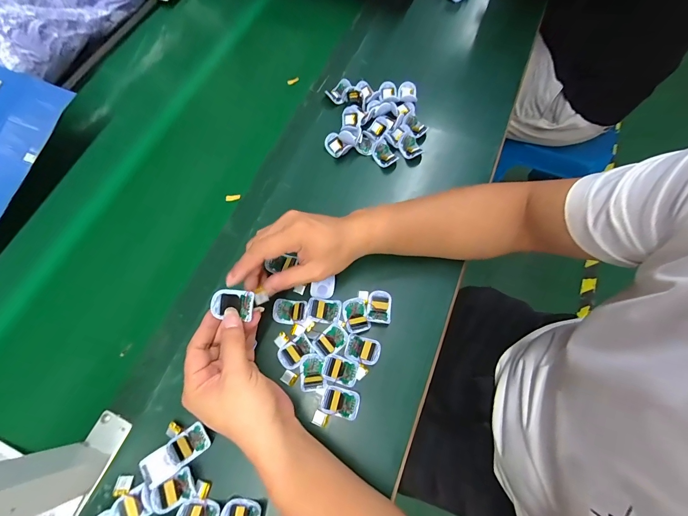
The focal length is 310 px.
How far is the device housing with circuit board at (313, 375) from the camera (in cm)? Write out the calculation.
Opposite edges: (312, 354), (312, 391)
True span ≈ 4.3 cm
Span in the image = 391 - 354 = 37 px
Depth = focal length · true span / span in the image = 310 · 4.3 / 37 = 36.0 cm
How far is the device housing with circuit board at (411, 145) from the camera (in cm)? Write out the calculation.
Opposite edges: (403, 134), (418, 156)
True span ≈ 4.2 cm
Span in the image = √((418 - 403)² + (156 - 134)²) = 27 px
Depth = focal length · true span / span in the image = 310 · 4.2 / 27 = 48.2 cm
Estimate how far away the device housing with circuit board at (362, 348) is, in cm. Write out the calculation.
Opposite edges: (346, 344), (379, 355)
True span ≈ 4.3 cm
Span in the image = √((379 - 346)² + (355 - 344)²) = 35 px
Depth = focal length · true span / span in the image = 310 · 4.3 / 35 = 38.1 cm
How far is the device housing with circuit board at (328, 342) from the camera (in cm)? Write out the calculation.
Opposite edges: (319, 353), (345, 330)
True span ≈ 4.2 cm
Span in the image = √((345 - 319)² + (353 - 330)²) = 35 px
Depth = focal length · true span / span in the image = 310 · 4.2 / 35 = 37.2 cm
